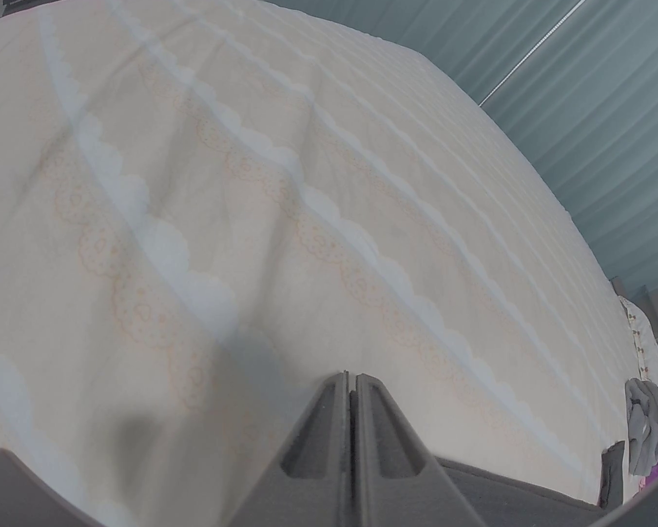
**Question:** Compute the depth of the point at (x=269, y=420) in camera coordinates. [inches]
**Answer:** 3.0 inches

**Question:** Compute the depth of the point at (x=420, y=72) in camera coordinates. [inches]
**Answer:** 20.0 inches

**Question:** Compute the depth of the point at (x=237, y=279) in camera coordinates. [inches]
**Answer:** 3.7 inches

